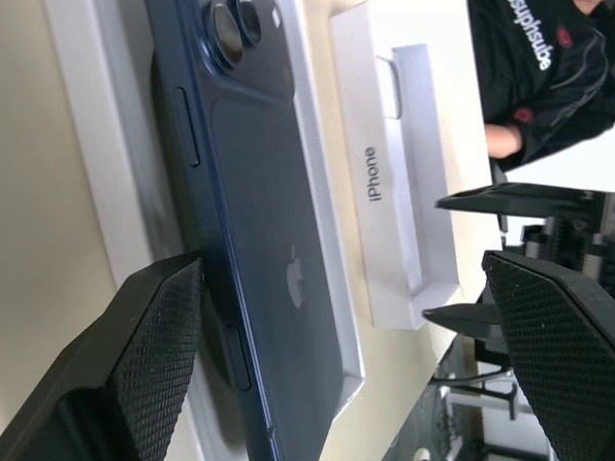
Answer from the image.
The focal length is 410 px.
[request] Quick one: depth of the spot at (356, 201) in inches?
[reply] 9.5 in
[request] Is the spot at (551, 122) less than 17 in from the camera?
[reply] No
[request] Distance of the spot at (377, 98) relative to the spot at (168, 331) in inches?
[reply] 7.6 in
